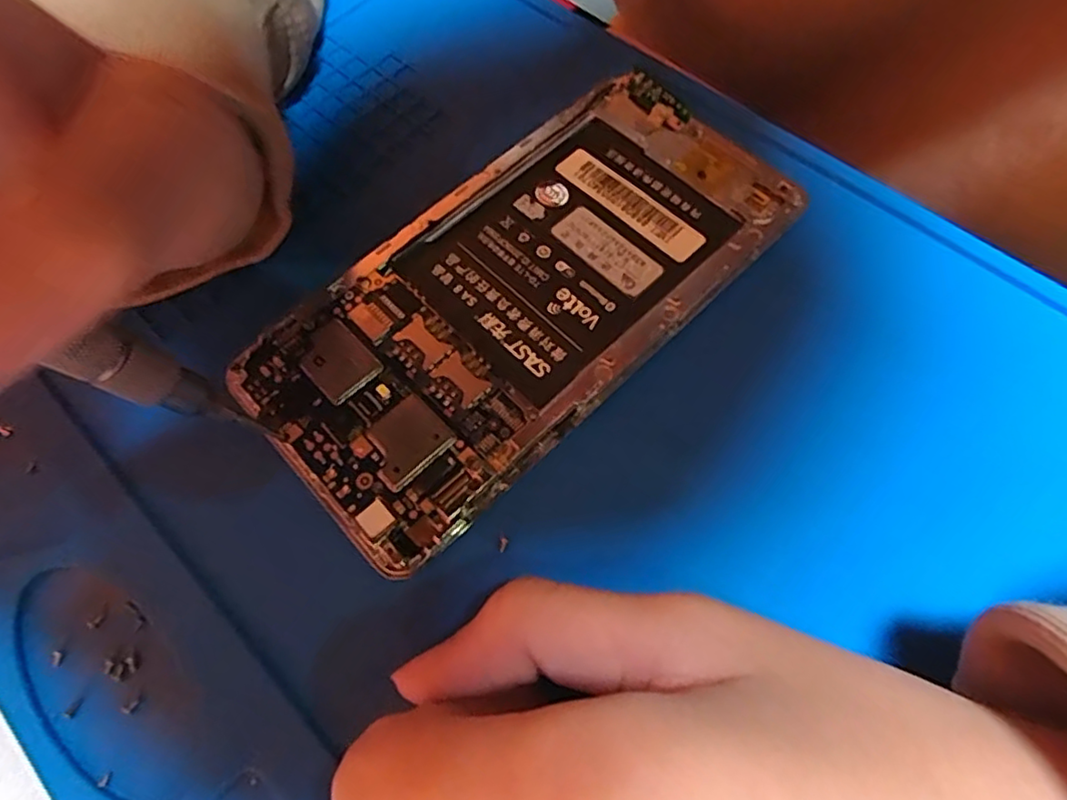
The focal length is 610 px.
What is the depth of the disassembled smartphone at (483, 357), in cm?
15.4
